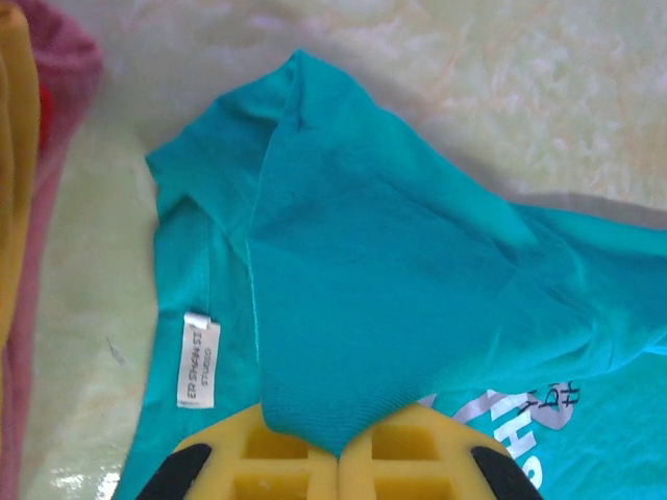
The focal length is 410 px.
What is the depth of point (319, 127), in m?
0.197
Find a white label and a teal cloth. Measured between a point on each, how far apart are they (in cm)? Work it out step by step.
White label: at (198, 353), depth: about 18.3 cm
Teal cloth: at (257, 200), depth: about 17.9 cm
Gap in the image plane: about 7.4 cm
Depth gap = 18.3 - 17.9 = 0.4 cm
Total distance = sqrt(gap in the image plane^2 + depth gap^2) = sqrt(7.4^2 + 0.4^2) = 7.4 cm
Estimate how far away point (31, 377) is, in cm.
16.1
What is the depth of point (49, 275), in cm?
16.1
